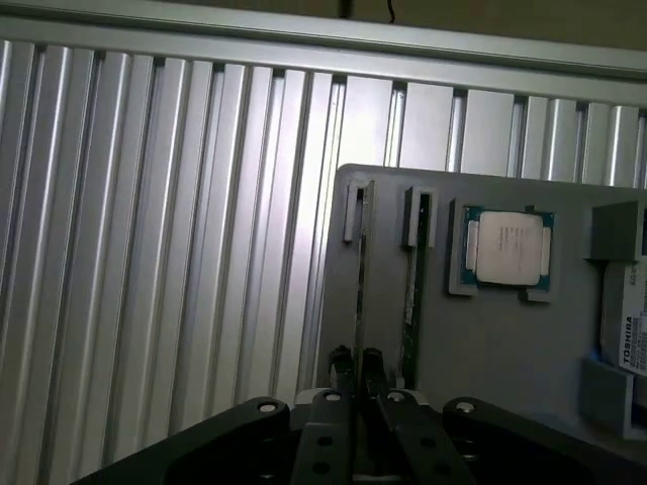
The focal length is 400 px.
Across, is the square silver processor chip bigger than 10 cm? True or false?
False.
